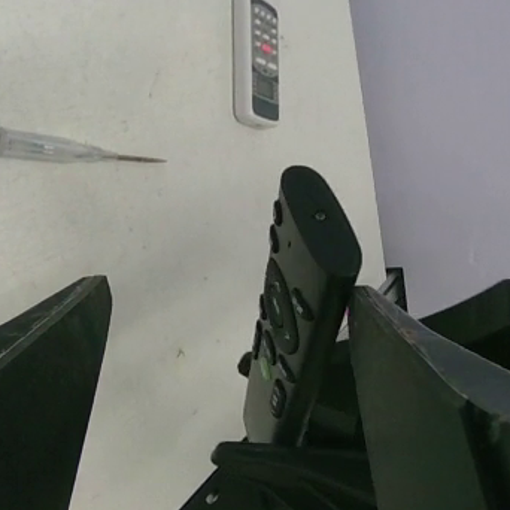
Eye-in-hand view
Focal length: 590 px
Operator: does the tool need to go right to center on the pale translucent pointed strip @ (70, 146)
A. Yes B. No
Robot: B.
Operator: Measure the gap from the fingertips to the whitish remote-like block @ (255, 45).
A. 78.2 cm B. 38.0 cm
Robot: B.
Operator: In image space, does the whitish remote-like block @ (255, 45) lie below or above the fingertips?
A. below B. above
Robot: B.
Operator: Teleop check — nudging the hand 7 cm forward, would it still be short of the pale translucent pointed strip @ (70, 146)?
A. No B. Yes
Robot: B.
